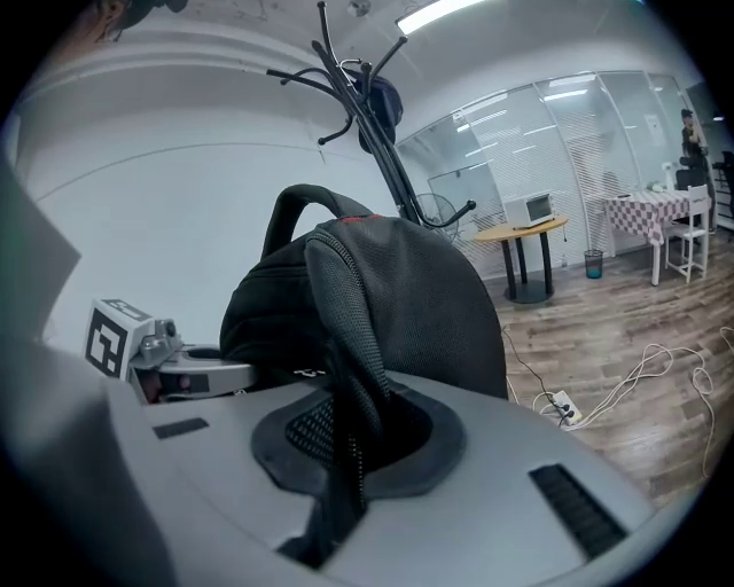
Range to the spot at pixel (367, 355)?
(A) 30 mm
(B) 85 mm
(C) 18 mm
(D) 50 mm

(B) 85 mm

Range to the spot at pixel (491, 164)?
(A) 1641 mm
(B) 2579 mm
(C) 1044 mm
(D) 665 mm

(A) 1641 mm

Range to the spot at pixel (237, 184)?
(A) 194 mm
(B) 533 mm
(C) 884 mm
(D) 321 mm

(C) 884 mm

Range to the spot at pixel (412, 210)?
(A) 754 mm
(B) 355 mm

(B) 355 mm

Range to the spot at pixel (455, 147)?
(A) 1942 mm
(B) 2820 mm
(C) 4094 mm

(A) 1942 mm

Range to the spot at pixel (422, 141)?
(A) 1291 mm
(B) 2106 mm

(B) 2106 mm

